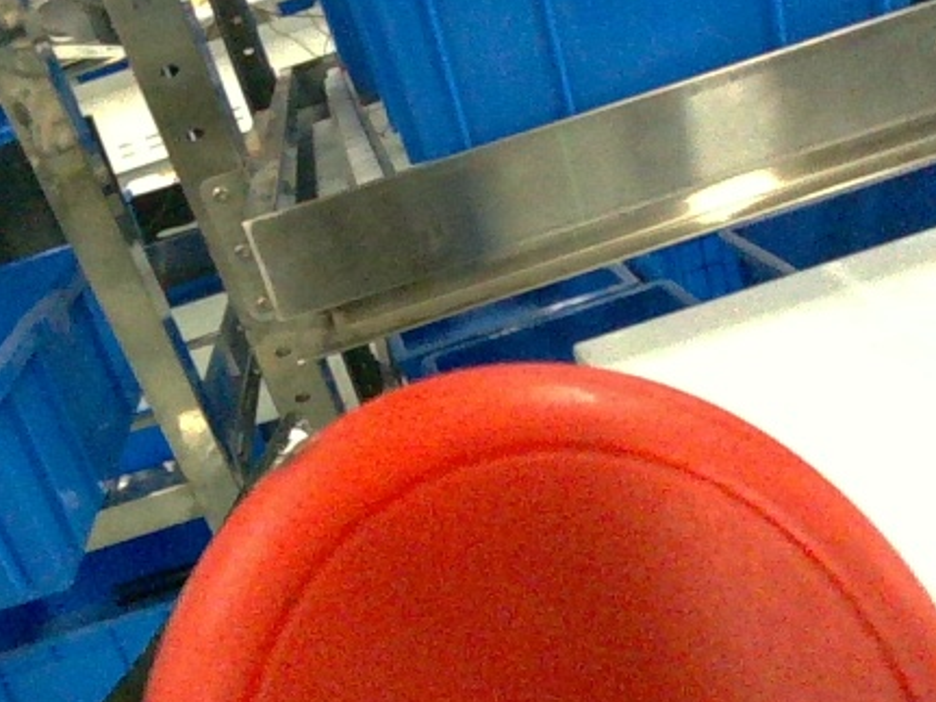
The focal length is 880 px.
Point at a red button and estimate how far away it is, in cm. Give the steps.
Location: (587, 577)
Edges: (203, 556), (897, 556)
Span in pixels = 897 - 203 = 694 px
Real span ≈ 7.0 cm
Distance from the camera = focal length · real span / span in pixels = 880 · 7.0 / 694 = 8.9 cm
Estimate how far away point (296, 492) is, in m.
0.087
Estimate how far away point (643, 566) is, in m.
0.084
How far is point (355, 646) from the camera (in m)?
0.082
